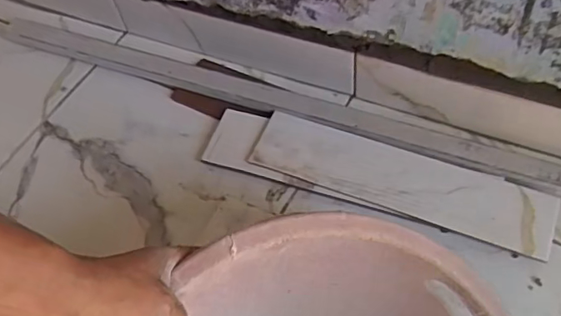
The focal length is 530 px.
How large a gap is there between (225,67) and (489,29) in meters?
0.424

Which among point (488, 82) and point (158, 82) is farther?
point (158, 82)

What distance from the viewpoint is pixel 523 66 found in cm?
61.4

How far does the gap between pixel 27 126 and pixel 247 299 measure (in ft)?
1.699

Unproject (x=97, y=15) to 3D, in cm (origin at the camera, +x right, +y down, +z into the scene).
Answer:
(-31.1, -24.3, 94.3)

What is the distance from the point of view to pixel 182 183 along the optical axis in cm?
75.5

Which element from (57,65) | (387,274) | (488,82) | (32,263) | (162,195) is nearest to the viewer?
(32,263)

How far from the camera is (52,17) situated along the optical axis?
0.981 meters

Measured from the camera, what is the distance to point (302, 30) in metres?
0.746

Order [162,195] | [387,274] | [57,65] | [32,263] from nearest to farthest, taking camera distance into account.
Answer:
[32,263] < [387,274] < [162,195] < [57,65]

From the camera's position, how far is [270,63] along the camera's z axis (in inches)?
33.02

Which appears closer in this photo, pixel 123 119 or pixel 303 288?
pixel 303 288

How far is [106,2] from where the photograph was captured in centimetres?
91.0

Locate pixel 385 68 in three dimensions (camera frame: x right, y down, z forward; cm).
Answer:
(14.5, -12.3, 73.0)

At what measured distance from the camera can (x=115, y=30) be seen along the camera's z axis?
95.3 cm

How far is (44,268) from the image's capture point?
13.85 inches

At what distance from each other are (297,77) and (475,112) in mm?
276

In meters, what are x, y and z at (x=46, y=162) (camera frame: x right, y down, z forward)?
(-0.345, 0.007, 0.814)

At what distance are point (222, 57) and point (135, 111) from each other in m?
0.164

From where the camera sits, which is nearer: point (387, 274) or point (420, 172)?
point (387, 274)

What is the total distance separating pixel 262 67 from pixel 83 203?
0.334m

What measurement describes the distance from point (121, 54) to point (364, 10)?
423mm

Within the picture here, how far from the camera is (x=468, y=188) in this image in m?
0.671
